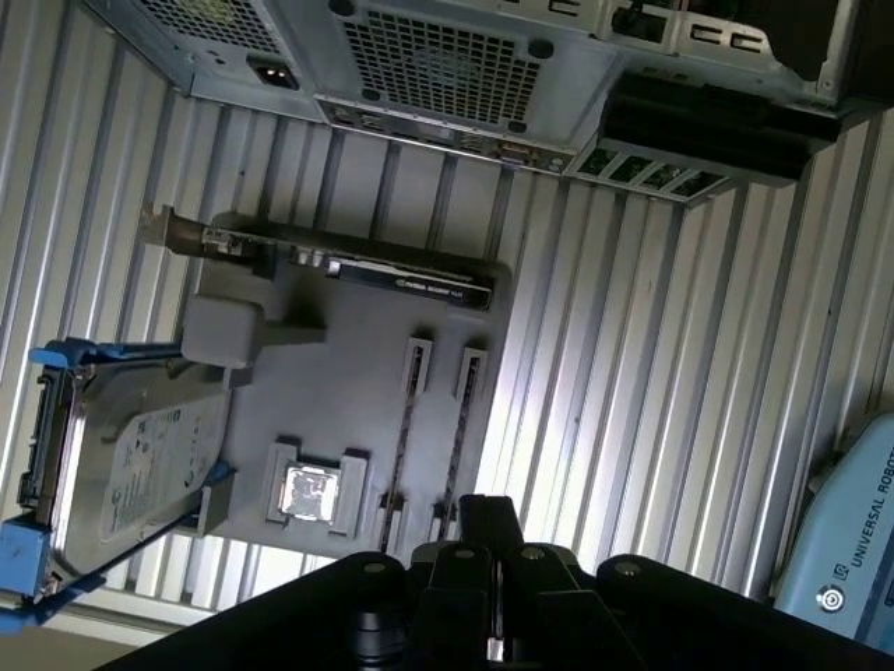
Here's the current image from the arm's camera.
* **required jaw opening for the small silver chip near (309, 496) (cm):** 3.7
* **the small silver chip near (309, 496) depth from viewpoint (cm):** 35.9
